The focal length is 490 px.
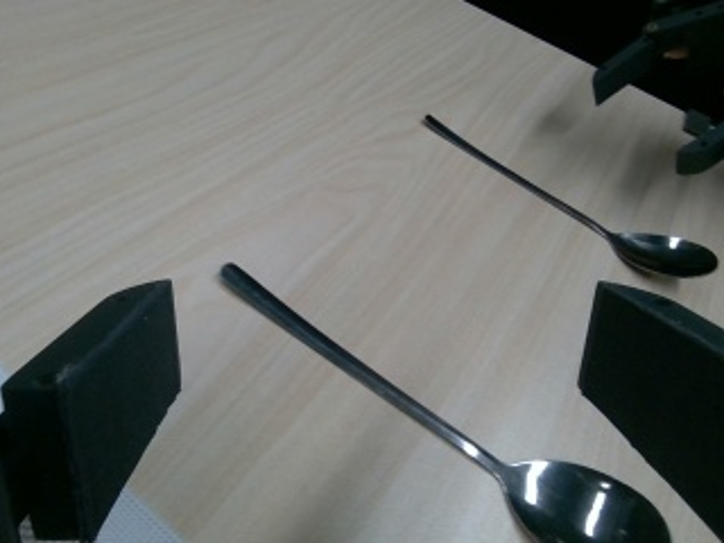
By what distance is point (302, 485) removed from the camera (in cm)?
15.9

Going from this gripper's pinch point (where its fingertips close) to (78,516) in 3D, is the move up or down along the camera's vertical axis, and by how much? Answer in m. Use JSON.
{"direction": "down", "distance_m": 0.024}

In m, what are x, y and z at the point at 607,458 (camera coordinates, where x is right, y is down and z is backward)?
(0.097, 0.074, -0.198)

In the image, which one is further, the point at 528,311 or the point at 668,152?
the point at 668,152

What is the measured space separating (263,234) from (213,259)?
1.07 inches

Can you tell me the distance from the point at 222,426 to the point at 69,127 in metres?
0.173

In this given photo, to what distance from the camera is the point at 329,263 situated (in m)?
0.223

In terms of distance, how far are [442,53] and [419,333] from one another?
10.86 inches

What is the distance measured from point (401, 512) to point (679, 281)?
0.712 ft

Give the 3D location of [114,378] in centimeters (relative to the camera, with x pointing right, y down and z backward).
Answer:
(-3.6, 1.6, -6.9)

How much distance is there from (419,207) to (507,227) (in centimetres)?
5.1

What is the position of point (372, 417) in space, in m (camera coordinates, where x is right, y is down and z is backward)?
(0.004, 0.054, -0.181)

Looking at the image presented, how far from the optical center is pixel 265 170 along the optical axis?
0.252 m

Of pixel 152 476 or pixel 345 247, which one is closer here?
pixel 152 476

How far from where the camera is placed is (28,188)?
0.205 meters

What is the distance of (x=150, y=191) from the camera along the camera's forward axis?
0.732 ft

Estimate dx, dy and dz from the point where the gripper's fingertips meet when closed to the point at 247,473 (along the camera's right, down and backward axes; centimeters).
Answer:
(-4.1, 5.8, -4.3)

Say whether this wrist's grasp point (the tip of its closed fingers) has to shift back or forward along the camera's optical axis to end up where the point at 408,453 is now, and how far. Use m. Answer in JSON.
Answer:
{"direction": "forward", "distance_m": 0.063}

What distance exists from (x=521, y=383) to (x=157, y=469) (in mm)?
145

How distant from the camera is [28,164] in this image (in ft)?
0.703

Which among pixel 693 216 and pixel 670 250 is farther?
pixel 693 216

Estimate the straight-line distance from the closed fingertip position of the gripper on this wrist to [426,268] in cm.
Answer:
12.8

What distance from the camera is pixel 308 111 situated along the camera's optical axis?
0.975 feet

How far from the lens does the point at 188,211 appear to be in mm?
221

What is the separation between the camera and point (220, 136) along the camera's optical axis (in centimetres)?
26.0

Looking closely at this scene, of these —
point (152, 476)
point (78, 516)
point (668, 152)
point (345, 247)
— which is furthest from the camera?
point (668, 152)

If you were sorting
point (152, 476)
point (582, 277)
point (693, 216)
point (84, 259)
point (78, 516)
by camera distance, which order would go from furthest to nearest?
point (693, 216) > point (582, 277) > point (84, 259) > point (152, 476) > point (78, 516)
